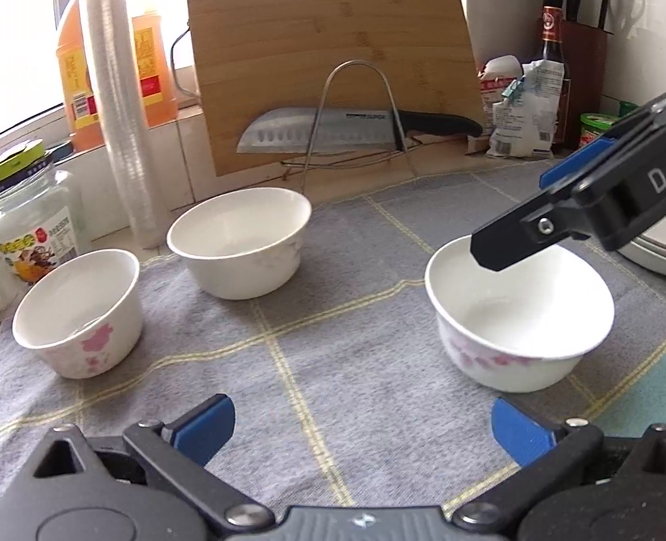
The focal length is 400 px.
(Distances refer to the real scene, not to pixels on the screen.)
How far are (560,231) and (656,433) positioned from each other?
0.073m

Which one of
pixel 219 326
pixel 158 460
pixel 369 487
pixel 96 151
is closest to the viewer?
pixel 158 460

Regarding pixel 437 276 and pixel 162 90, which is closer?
pixel 437 276

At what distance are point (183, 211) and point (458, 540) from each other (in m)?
0.468

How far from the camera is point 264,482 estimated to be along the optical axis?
0.173m

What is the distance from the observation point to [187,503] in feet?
0.208

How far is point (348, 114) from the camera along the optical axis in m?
0.400

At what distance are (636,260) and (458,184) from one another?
0.225 m

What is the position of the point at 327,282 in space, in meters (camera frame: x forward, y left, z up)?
(0.304, 0.004, -0.009)

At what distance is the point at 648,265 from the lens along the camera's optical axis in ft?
0.887

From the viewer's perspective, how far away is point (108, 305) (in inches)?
11.20

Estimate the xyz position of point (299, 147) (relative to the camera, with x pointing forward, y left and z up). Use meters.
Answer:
(0.400, 0.036, 0.129)

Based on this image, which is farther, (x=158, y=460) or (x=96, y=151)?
(x=96, y=151)

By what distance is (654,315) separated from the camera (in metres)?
0.236

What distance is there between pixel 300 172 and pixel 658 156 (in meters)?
0.461

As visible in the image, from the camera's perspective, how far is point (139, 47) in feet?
1.164

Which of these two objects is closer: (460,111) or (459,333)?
(459,333)

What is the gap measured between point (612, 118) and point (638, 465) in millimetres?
637

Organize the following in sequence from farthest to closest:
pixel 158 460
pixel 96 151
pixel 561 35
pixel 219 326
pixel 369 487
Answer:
pixel 561 35
pixel 96 151
pixel 219 326
pixel 369 487
pixel 158 460

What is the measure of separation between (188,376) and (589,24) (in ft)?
2.542

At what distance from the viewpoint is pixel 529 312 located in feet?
0.748

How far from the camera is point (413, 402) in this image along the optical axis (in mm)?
207

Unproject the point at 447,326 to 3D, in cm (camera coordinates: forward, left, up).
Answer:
(18.8, -5.7, -2.7)
